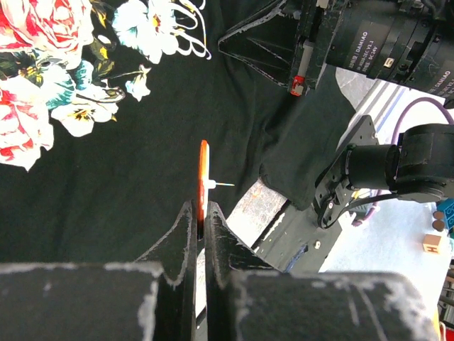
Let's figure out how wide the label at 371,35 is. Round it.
2 centimeters
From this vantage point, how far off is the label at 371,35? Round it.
20 centimeters
